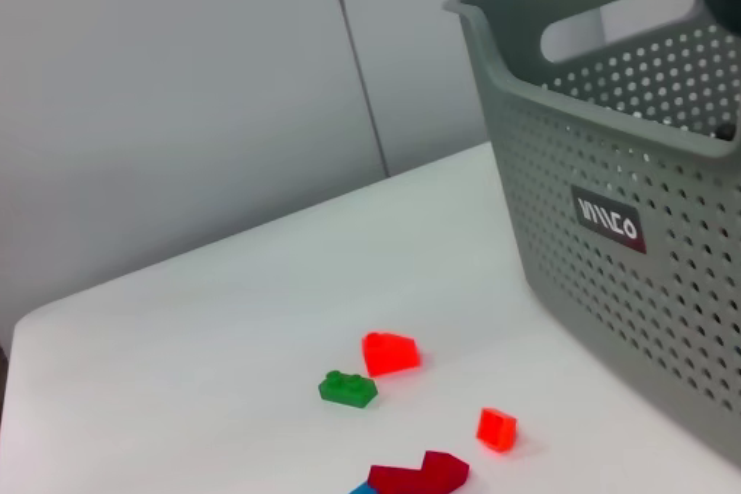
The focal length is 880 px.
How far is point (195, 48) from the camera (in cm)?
80.3
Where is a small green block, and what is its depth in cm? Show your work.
Location: (355, 391)
Edge pixels: (320, 383), (376, 395)
Size in the image = sqrt((376 - 320)^2 + (395 - 383)^2) = 57 px
True size ≈ 3.6 cm
Depth = focal length * true size / size in the image = 880 * 3.6 / 57 = 55.6 cm
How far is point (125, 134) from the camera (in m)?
0.802
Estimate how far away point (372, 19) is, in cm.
84.7
